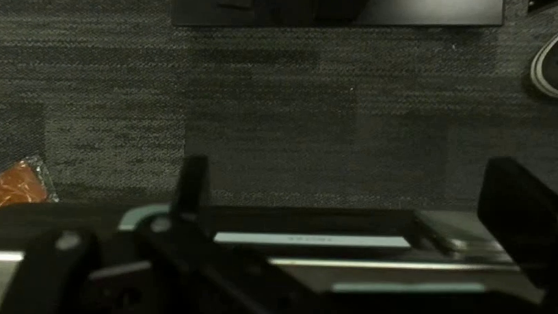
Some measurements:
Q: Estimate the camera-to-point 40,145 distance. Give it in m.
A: 1.074 m
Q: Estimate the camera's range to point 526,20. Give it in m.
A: 1.029 m
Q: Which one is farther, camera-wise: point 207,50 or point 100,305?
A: point 207,50
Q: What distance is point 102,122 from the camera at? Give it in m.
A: 1.069 m
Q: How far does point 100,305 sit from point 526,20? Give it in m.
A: 1.107 m
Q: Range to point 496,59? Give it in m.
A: 1.036 m
